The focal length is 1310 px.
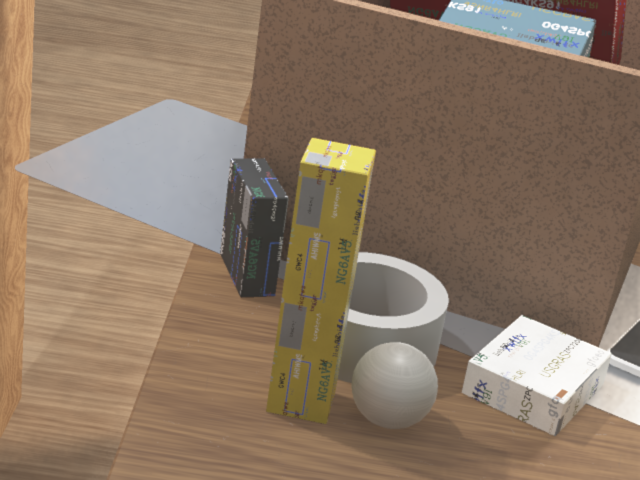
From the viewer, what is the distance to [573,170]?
0.931 m

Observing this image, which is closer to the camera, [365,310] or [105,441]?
[365,310]

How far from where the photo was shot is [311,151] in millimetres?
795

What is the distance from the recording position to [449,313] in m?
1.011

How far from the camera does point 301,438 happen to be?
2.770ft

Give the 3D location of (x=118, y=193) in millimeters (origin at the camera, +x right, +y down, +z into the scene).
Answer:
(-172, -40, 1116)

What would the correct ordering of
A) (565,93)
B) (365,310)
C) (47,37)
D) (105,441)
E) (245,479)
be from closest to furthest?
(245,479) → (565,93) → (365,310) → (105,441) → (47,37)

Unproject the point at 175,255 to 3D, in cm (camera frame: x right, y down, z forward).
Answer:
(-26.4, 2.8, 239.1)

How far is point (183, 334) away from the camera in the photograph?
0.935 m

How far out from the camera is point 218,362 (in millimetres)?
909

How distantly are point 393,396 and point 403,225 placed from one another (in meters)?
0.199

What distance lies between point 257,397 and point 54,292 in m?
1.404

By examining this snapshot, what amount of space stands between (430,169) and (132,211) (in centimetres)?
26.8

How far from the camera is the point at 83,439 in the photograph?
6.161 ft

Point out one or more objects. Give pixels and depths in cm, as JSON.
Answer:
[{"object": "box", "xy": [536, 374], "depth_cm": 89.7}]

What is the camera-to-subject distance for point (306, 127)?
3.265ft

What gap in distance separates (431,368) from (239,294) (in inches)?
7.78

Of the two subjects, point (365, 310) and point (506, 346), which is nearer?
point (506, 346)
